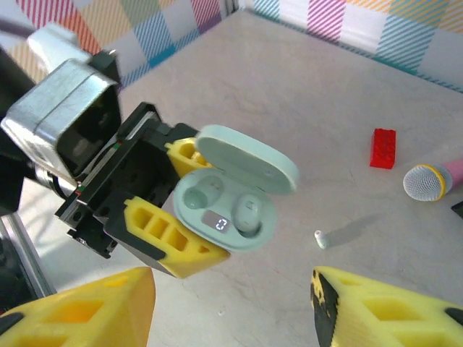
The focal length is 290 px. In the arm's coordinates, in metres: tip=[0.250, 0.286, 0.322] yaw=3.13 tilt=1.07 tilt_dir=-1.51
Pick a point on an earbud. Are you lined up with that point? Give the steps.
Earbud: at (247, 216)
Where the gripper would land, going straight down: (268, 345)
Gap right in the image ≈ 0.001 m
Gap up in the image ≈ 0.045 m
Image right, in the arm's axes = (cos(yaw), sin(yaw)) = (cos(3.13), sin(3.13)) = (-1.000, 0.012)
Image up, in the arm's axes = (-sin(yaw), cos(yaw)) = (-0.012, -1.000)
Move = gap right × image right + gap up × image up = 0.001 × (-1.000, 0.012) + 0.045 × (-0.012, -1.000) = (-0.002, -0.045) m
Target = tip + move = (0.250, 0.286) + (-0.002, -0.045) = (0.248, 0.241) m
Distance to move = √((-0.002)² + (-0.045)²) = 0.045 m
Lined up (within 0.02 m)? 0.045 ≥ 0.02, so no
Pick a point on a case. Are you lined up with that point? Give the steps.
Case: at (251, 168)
Where the gripper would land, going straight down: (268, 345)
Gap right in the image ≈ 0.006 m, after correcting for the viewing angle (in raw pixels, the point is left of the landing spot)
Gap up in the image ≈ 0.068 m
Image right, in the arm's axes = (cos(yaw), sin(yaw)) = (cos(3.13), sin(3.13)) = (-1.000, 0.012)
Image up, in the arm's axes = (-sin(yaw), cos(yaw)) = (-0.012, -1.000)
Move = gap right × image right + gap up × image up = 0.006 × (-1.000, 0.012) + 0.068 × (-0.012, -1.000) = (-0.007, -0.068) m
Target = tip + move = (0.250, 0.286) + (-0.007, -0.068) = (0.243, 0.218) m
Distance to move = √((-0.007)² + (-0.068)²) = 0.068 m
Lined up (within 0.02 m)? 0.068 ≥ 0.02, so no
